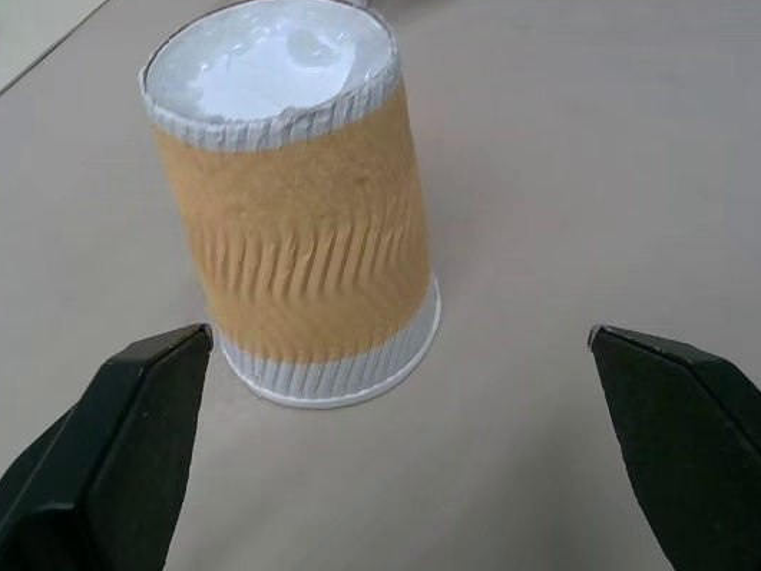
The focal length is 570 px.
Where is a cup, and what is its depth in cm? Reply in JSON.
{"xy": [274, 98], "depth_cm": 11.7}
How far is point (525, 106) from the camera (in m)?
0.23
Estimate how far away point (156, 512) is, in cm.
7.5
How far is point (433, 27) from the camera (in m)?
0.28
